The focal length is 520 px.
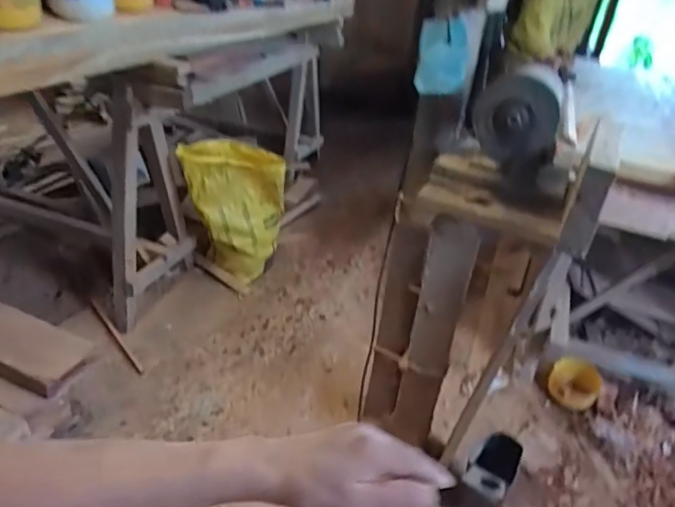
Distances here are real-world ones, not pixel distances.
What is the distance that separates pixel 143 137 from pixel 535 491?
194.5 centimetres

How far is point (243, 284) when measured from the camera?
80.50 inches

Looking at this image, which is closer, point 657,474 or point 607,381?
point 657,474

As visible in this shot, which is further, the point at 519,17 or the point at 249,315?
the point at 519,17

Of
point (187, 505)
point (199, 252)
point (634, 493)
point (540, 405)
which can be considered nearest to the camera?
point (187, 505)

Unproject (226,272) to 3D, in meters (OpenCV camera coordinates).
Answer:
(-0.453, 0.077, 2.120)

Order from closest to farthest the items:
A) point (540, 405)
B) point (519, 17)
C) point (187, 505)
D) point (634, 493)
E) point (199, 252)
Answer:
point (187, 505)
point (634, 493)
point (540, 405)
point (199, 252)
point (519, 17)

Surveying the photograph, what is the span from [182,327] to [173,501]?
1.545m

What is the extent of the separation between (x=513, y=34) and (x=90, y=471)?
2747mm

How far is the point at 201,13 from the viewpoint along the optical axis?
164.4 centimetres

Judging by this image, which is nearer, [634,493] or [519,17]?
[634,493]

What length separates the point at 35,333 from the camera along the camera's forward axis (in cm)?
132.0

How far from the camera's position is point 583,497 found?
155.9 centimetres

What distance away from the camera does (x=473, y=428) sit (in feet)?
5.855

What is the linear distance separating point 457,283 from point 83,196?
167.9 centimetres

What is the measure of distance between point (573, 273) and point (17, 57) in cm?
195.8

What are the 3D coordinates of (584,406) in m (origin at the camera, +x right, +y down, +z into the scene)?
(0.880, 0.545, 1.851)

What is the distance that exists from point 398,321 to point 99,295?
1.084m

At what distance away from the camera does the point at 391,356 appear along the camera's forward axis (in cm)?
148.2

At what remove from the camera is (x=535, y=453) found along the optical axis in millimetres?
1683

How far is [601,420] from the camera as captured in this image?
180.0 cm

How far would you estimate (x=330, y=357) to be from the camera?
1817 mm

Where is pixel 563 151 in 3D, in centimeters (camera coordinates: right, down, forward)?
(70.6, -31.9, 162.2)
